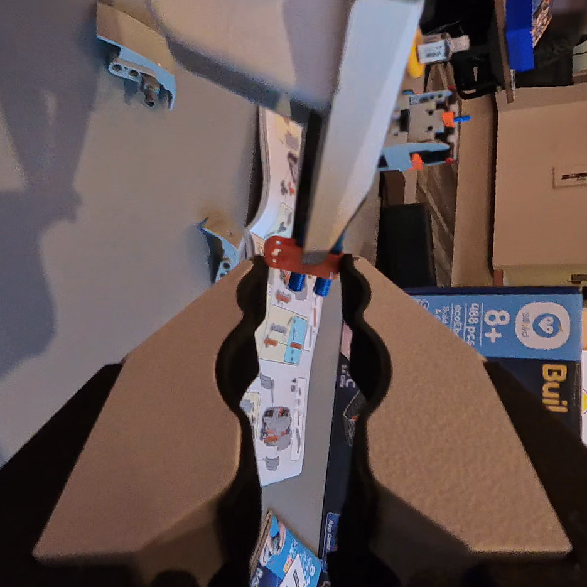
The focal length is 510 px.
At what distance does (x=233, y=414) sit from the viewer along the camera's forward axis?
3.31 inches

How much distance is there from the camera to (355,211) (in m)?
0.13

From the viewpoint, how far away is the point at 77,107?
0.24m

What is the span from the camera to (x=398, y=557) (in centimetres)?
7.1

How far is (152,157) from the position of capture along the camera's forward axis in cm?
28.7

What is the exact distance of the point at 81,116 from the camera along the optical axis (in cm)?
24.5

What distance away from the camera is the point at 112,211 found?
0.26 metres

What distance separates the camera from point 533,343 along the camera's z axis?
43.6 cm

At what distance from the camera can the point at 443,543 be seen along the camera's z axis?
0.06 meters
